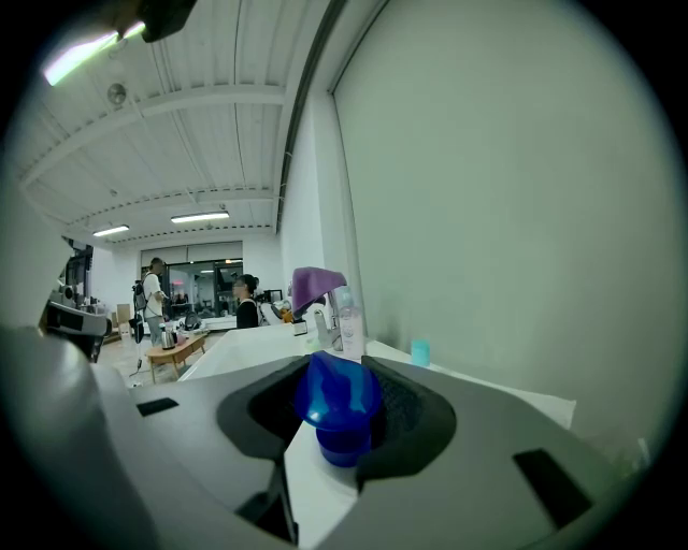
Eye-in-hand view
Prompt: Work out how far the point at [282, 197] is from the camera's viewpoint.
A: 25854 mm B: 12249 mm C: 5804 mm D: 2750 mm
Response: D

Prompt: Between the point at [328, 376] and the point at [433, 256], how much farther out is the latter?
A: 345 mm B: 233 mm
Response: A

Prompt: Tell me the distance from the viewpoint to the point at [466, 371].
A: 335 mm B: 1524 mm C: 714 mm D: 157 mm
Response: A

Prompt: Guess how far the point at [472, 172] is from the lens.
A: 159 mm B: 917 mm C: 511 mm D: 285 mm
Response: D

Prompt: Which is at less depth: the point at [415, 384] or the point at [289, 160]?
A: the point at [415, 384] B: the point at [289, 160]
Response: A

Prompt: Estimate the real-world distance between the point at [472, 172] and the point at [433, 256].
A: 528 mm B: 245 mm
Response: B

